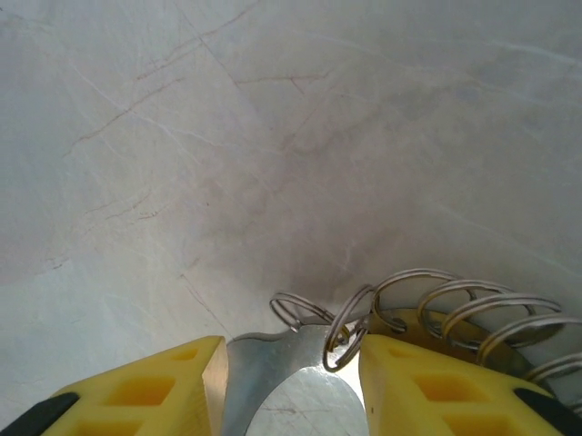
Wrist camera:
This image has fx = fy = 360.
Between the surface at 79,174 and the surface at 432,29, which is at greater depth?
the surface at 79,174
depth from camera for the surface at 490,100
about 7.2 centimetres
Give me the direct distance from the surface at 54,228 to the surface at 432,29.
about 16.6 centimetres
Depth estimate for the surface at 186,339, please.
about 13.2 centimetres
